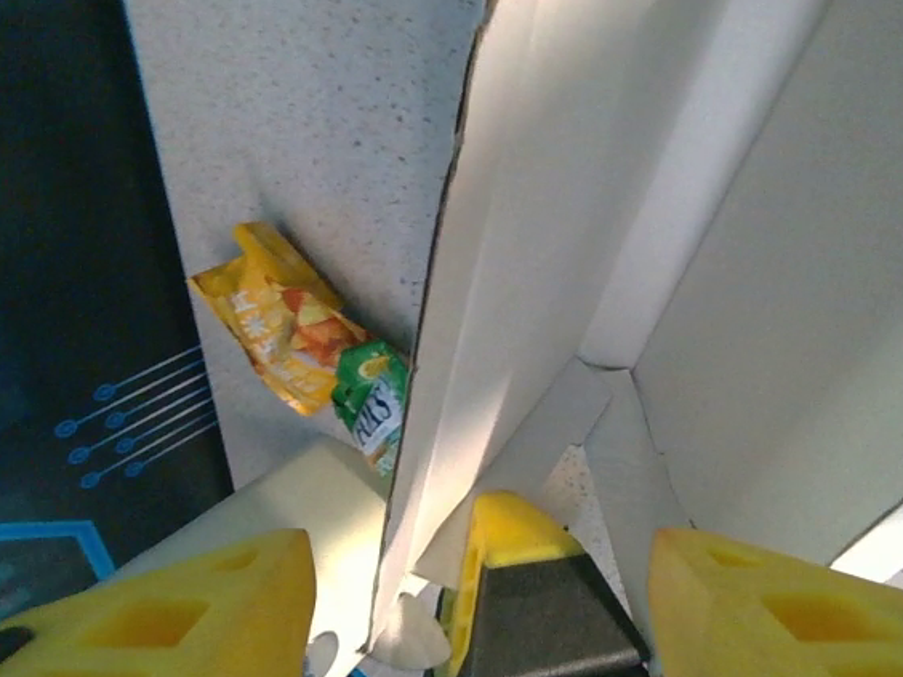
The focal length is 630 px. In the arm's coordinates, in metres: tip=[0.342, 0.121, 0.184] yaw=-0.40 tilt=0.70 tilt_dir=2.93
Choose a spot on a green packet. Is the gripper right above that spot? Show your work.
Green packet: at (367, 396)
Where the gripper would land: (815, 209)
Gap right in the picture ≈ -0.210 m
Gap up in the picture ≈ -0.167 m
Picture right, in the arm's axes = (cos(yaw), sin(yaw)) = (cos(-0.40), sin(-0.40)) = (0.921, -0.389)
Picture up, in the arm's axes = (-sin(yaw), cos(yaw)) = (0.389, 0.921)
Move = gap right * picture right + gap up * picture up = -0.210 * (0.921, -0.389) + (-0.167) * (0.389, 0.921) = (-0.258, -0.072) m
New position = tip + move = (0.342, 0.121) + (-0.258, -0.072) = (0.084, 0.049) m
Length of the move = sqrt((-0.258)^2 + (-0.072)^2) = 0.268 m
Lined up (within 0.02 m)? 0.268 >= 0.02, so no
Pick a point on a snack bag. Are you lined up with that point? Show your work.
Snack bag: at (268, 295)
Where the gripper would land: (815, 209)
Gap right in the picture ≈ -0.286 m
Gap up in the picture ≈ -0.118 m
Picture right, in the arm's axes = (cos(yaw), sin(yaw)) = (cos(-0.40), sin(-0.40)) = (0.921, -0.389)
Picture up, in the arm's axes = (-sin(yaw), cos(yaw)) = (0.389, 0.921)
Move = gap right * picture right + gap up * picture up = -0.286 * (0.921, -0.389) + (-0.118) * (0.389, 0.921) = (-0.309, 0.003) m
New position = tip + move = (0.342, 0.121) + (-0.309, 0.003) = (0.033, 0.124) m
Length of the move = sqrt((-0.309)^2 + 0.003^2) = 0.309 m
Lined up (within 0.02 m)? 0.309 >= 0.02, so no
